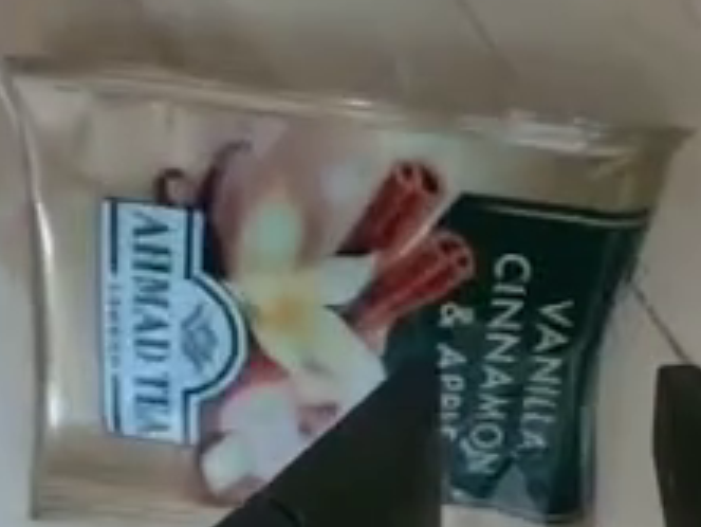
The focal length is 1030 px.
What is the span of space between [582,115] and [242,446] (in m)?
0.061

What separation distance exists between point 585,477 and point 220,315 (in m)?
0.051

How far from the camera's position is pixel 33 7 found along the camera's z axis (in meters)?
0.118

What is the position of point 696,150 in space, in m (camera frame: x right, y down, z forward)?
(0.040, -0.013, 0.114)

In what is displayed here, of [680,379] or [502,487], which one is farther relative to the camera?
[502,487]

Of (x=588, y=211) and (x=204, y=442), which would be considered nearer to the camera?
(x=588, y=211)

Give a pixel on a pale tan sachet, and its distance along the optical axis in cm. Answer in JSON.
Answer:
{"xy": [337, 309], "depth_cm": 12.6}

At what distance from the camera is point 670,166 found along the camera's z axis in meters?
0.115

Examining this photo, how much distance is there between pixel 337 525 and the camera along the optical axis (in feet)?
0.233

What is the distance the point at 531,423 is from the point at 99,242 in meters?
0.058

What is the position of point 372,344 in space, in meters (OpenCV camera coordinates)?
(0.003, 0.010, 0.127)

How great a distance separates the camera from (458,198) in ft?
0.387

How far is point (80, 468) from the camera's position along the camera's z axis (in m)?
0.143

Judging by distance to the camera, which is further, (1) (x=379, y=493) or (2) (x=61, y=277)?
(2) (x=61, y=277)

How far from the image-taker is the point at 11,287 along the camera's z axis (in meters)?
0.134

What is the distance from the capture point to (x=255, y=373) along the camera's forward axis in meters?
0.132

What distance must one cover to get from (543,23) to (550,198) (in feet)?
0.065

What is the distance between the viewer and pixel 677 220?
118mm
